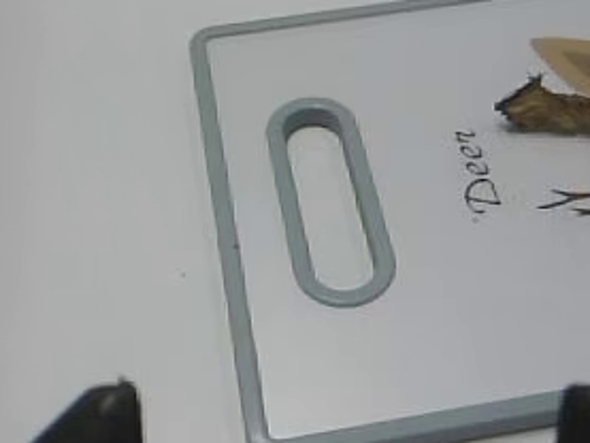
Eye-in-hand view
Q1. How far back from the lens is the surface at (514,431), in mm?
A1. Approximately 371 mm.

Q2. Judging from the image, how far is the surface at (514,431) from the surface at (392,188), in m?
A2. My estimate is 0.115 m.

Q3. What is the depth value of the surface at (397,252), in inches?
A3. 16.4 in.

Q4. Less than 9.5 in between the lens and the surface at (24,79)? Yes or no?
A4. no

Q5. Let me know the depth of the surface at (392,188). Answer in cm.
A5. Estimated at 43.5 cm.

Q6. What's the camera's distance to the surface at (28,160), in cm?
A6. I'd say 45.9 cm.

